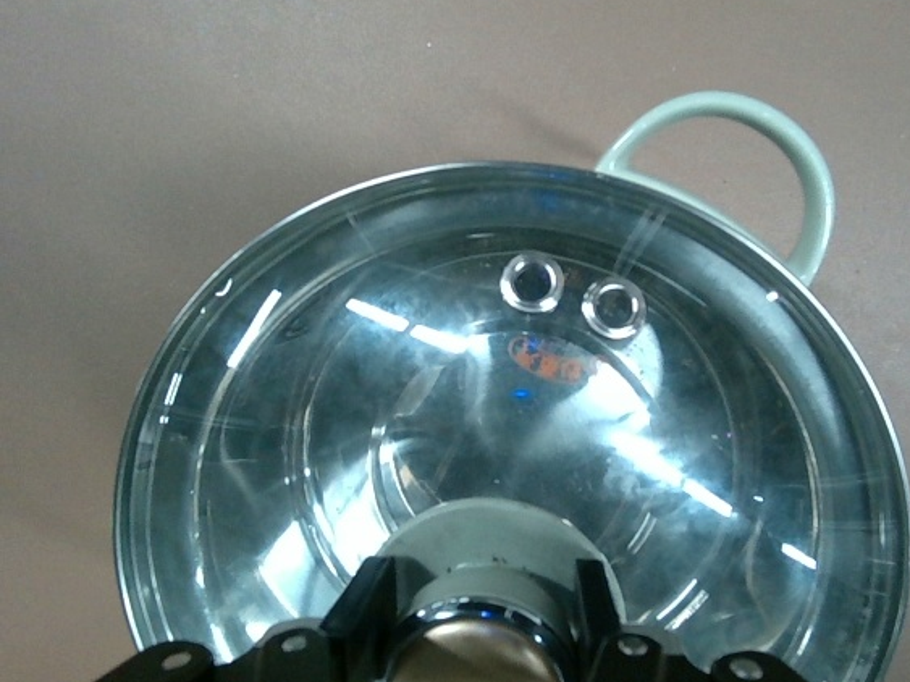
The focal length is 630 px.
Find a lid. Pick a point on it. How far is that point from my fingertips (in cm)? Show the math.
Where the fingertips would meet: at (483, 613), depth ≈ 16.4 cm
Lid: at (690, 425), depth ≈ 20.7 cm
Ahead = object depth - fingertip depth = 20.7 - 16.4 = 4.3 cm
Right of the fingertips ≈ 6.6 cm
Down from the fingertips ≈ -4.6 cm
Total distance = sqrt(ahead^2 + right^2 + down^2) = sqrt(4.3^2 + 6.6^2 + (-4.6)^2) = 9.1 cm
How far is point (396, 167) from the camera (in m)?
0.300
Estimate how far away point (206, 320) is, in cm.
17.8
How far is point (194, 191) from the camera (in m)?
0.306
